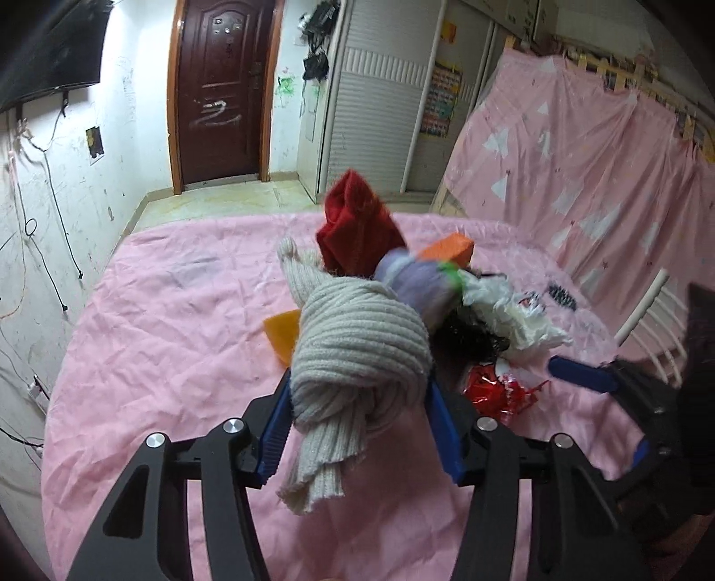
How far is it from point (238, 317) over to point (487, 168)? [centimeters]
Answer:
155.7 cm
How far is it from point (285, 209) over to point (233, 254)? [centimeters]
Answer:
176.7 cm
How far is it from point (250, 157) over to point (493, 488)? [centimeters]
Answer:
255.1 cm
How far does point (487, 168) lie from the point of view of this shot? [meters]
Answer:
1.274 m
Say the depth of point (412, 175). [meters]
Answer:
2.086 m
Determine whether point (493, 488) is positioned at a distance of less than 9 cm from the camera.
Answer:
Yes
